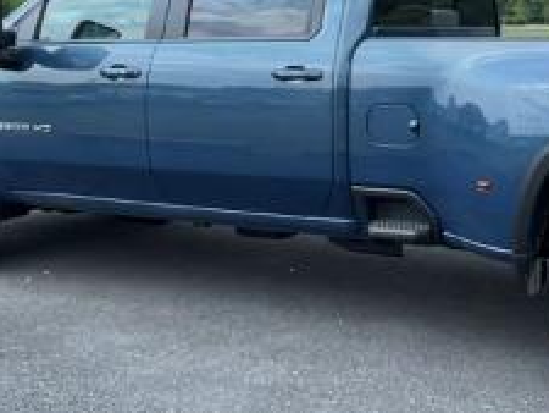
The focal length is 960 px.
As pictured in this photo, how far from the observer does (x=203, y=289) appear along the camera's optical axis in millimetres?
5567

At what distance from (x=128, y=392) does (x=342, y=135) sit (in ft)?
4.59

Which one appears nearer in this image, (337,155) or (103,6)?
(337,155)

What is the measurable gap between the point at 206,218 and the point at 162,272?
1059 millimetres

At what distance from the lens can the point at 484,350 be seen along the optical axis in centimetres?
441

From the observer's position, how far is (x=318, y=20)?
14.7ft

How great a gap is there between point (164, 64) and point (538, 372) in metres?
2.36

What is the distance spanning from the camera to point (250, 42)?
467cm

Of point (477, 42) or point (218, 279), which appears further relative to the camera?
point (218, 279)

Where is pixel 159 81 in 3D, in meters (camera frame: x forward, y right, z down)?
(4.93, -0.55, -0.62)

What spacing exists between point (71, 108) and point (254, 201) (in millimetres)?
1170

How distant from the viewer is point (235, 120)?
468 cm

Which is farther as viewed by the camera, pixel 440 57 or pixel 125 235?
pixel 125 235

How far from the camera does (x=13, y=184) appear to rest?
18.7 ft

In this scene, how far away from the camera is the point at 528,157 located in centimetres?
371

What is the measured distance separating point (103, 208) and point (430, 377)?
214 cm

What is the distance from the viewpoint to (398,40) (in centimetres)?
421

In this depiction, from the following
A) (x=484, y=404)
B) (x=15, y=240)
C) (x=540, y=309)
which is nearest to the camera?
(x=484, y=404)

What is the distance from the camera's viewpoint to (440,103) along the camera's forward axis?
3.98 meters

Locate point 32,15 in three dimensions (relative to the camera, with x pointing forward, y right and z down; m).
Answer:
(5.56, -1.28, -1.04)

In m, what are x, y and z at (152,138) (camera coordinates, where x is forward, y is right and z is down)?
(5.01, -0.59, -0.34)

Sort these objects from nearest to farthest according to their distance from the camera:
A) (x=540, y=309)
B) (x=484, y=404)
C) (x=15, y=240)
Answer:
(x=484, y=404) < (x=540, y=309) < (x=15, y=240)

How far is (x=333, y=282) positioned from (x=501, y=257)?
1794 millimetres
